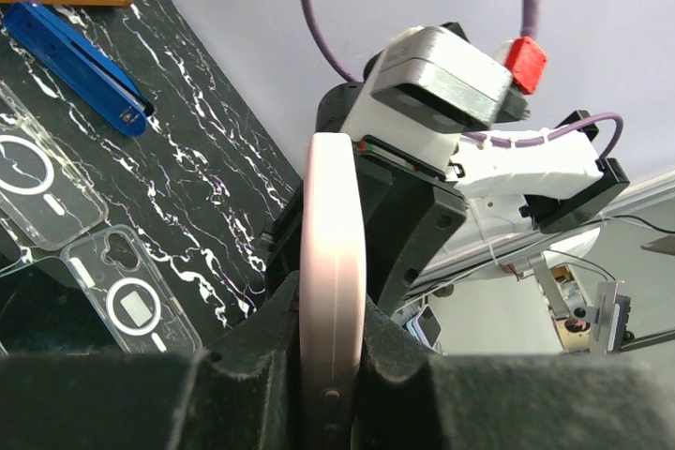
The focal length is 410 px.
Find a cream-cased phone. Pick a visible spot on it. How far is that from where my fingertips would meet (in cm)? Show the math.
Where the fingertips would meet: pixel (322, 277), depth ≈ 14.9 cm
Cream-cased phone: pixel (332, 294), depth ≈ 7.8 cm
Ahead = object depth - fingertip depth = 7.8 - 14.9 = -7.1 cm
Right of the fingertips ≈ 0.3 cm
Down from the fingertips ≈ -0.5 cm
Total distance = √(ahead² + right² + down²) = √((-7.1)² + 0.3² + (-0.5)²) = 7.1 cm
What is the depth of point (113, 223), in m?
0.398
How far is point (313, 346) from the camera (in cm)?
7.9
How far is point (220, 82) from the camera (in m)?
0.686
